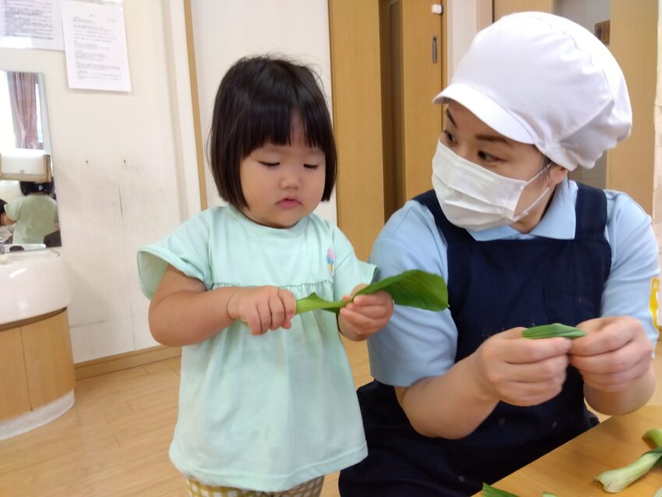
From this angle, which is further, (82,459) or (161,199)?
(161,199)

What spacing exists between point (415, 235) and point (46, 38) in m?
2.10

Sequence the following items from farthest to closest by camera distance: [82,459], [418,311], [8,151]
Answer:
1. [8,151]
2. [82,459]
3. [418,311]

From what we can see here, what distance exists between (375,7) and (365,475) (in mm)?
2945

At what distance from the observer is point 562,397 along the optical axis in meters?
0.80

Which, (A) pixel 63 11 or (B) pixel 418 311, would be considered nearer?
(B) pixel 418 311

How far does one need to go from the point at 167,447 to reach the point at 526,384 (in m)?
1.51

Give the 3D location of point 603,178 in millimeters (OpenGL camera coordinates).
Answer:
(1534, 396, -2904)

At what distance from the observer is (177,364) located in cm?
256

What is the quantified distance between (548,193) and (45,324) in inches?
73.0

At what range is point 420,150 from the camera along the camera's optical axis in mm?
3529

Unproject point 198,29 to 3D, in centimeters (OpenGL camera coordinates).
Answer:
(-66, 108, -255)

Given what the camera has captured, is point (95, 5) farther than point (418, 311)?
Yes

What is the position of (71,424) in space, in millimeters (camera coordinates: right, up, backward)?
(-977, -661, -1944)

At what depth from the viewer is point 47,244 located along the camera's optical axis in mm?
2266

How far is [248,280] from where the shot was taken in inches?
32.2

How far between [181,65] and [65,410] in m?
1.60

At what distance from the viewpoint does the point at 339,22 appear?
2.97 metres

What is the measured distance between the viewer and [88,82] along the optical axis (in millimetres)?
2287

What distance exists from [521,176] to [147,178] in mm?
2084

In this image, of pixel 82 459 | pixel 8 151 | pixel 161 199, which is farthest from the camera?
pixel 161 199

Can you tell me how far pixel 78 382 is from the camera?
2369 millimetres

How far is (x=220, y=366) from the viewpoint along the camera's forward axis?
2.63 ft
